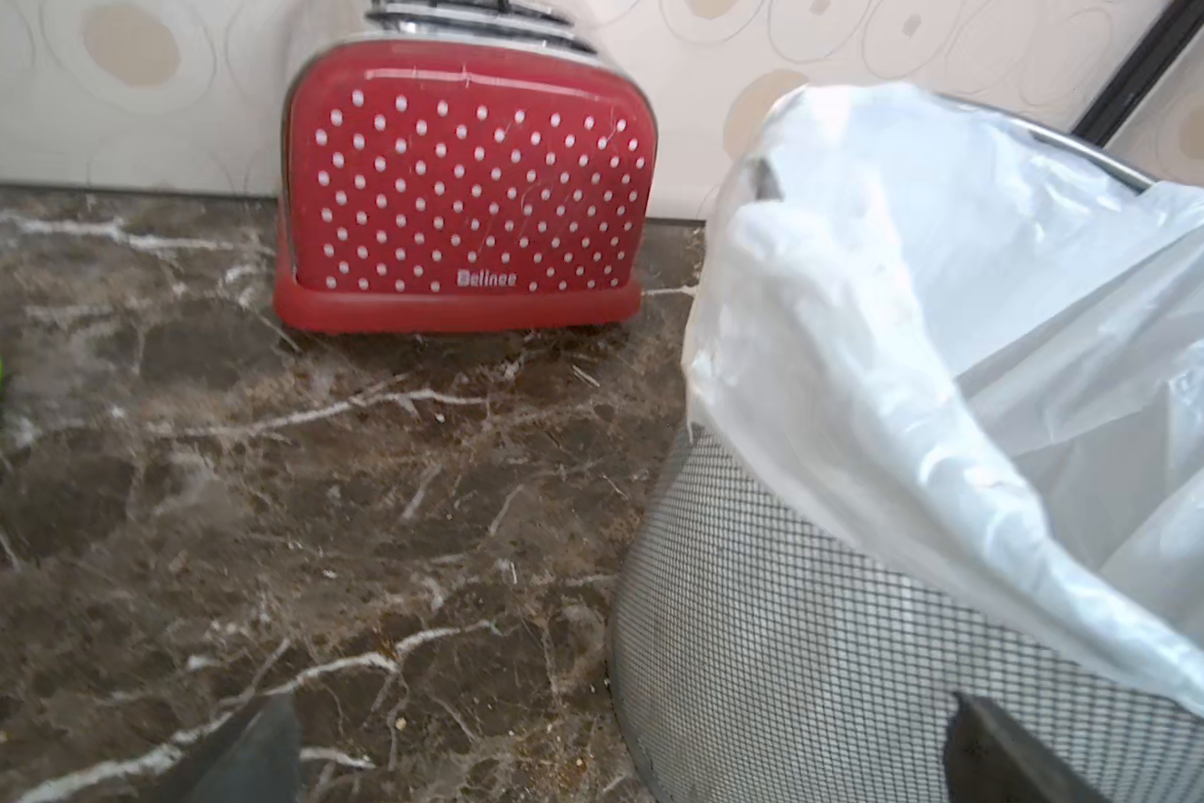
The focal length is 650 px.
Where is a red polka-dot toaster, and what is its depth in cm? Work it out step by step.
Pixel: (470, 139)
Edge pixels: (284, 121), (655, 140)
Apparent span = √((655 − 284)² + (140 − 121)²) = 371 px
Real span ≈ 23.5 cm
Distance from the camera = focal length × real span / apparent span = 650 × 23.5 / 371 = 41.2 cm
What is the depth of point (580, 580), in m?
0.406
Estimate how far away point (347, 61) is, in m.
0.373
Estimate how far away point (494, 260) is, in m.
0.468
